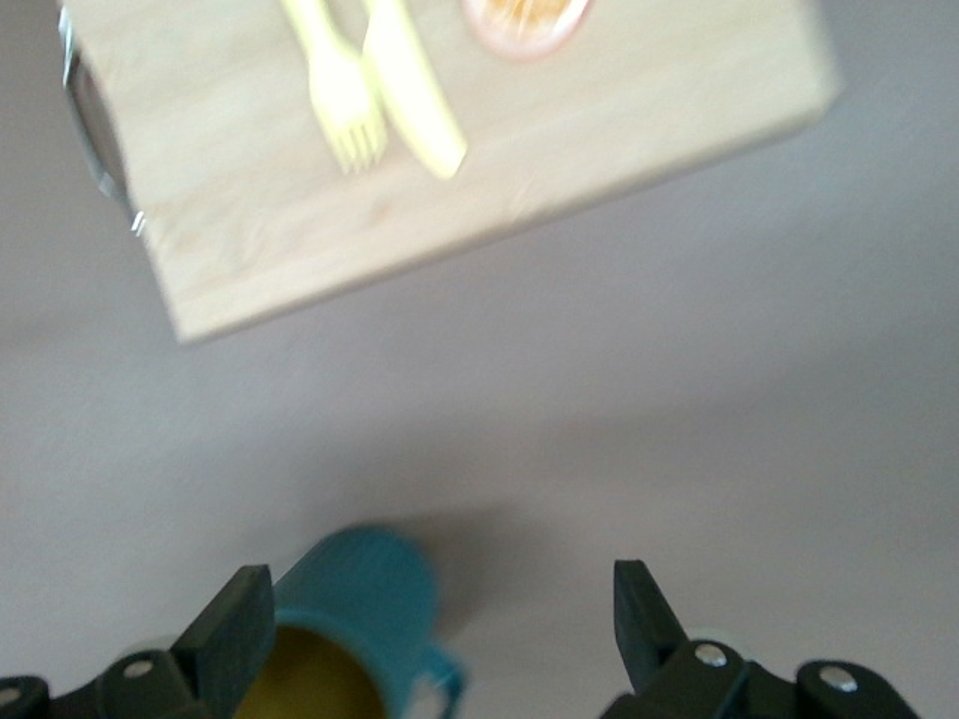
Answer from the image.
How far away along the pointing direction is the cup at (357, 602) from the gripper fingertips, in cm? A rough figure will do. Roughly 8 cm ahead of the tips.
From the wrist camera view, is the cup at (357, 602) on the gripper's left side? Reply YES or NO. YES
